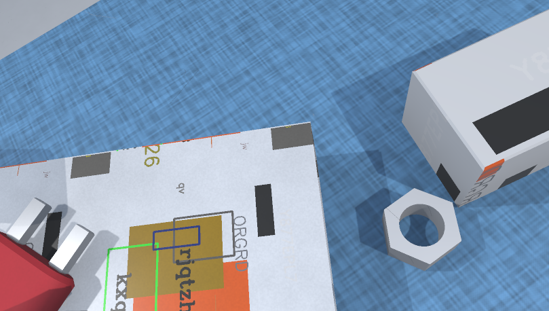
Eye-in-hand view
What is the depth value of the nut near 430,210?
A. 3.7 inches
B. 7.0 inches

B

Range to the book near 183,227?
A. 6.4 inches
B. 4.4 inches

A

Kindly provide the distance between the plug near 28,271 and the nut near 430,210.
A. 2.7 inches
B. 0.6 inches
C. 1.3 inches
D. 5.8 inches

D

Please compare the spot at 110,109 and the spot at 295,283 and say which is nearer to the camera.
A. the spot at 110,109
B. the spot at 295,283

B

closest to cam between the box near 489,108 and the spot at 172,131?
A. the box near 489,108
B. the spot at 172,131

A

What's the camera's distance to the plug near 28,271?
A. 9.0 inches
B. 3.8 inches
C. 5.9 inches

C

